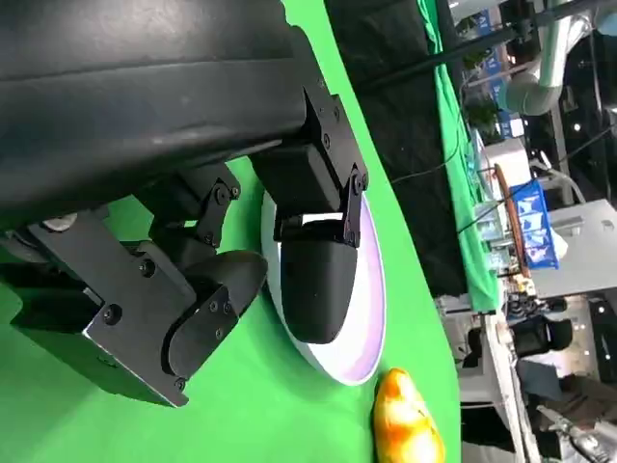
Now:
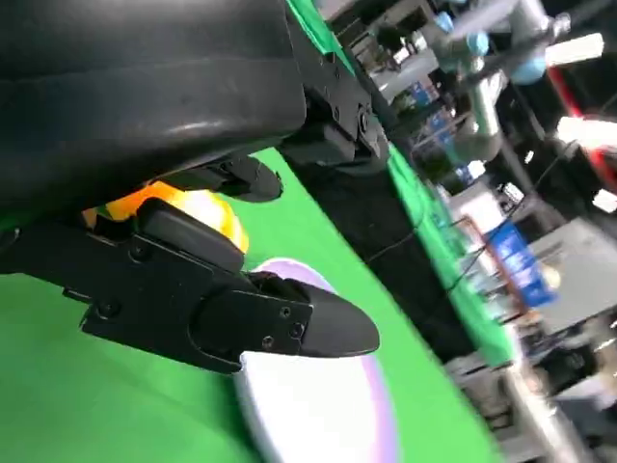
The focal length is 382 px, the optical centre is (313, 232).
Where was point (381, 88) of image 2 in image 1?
[451, 5]
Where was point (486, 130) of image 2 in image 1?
[547, 81]
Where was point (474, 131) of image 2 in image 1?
[535, 79]
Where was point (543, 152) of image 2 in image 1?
[594, 123]
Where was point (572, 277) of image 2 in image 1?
[579, 252]
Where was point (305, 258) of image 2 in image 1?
hidden
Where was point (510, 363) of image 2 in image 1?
[492, 312]
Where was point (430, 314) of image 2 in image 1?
[433, 250]
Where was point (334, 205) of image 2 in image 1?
[370, 119]
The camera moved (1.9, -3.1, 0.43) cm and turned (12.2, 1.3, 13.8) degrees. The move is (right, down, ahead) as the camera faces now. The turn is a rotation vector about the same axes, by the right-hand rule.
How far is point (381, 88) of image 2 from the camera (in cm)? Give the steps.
Same point in image 1: (451, 5)
Lens distortion: small
Corrected for the turn = (451, 5) rotated by (-12.2, -1.3, -13.8) degrees = (385, 83)
Parallax in y = 83 - 88 = -5 px, too small to triangulate
Depth by eye: about 165.4 cm
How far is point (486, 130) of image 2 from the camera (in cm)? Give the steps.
Same point in image 1: (547, 81)
Lens distortion: small
Corrected for the turn = (547, 81) rotated by (-12.2, -1.3, -13.8) degrees = (490, 124)
Parallax in y = 124 - 130 = -6 px, too small to triangulate
Depth by eye: about 144.8 cm
